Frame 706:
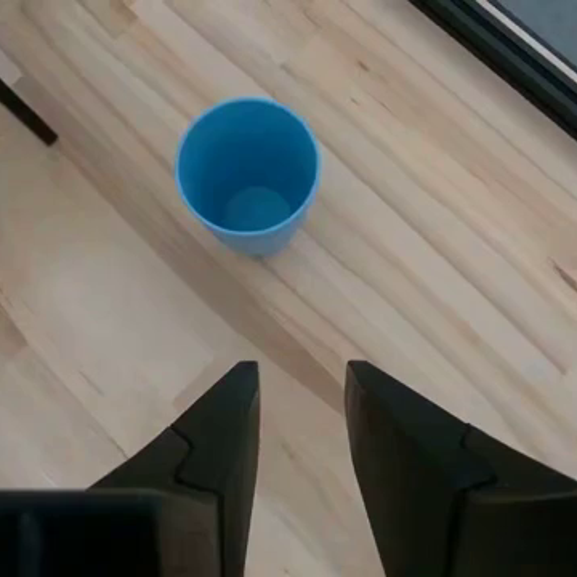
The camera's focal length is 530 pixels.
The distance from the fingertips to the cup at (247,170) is 27.2 centimetres.
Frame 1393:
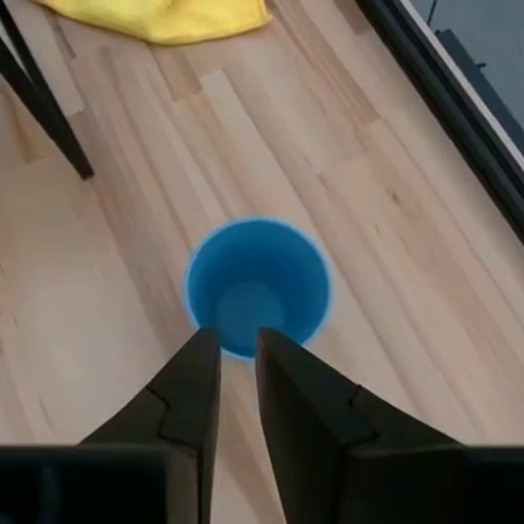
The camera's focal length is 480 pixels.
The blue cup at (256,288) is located 24.9 centimetres from the end effector's fingertips.
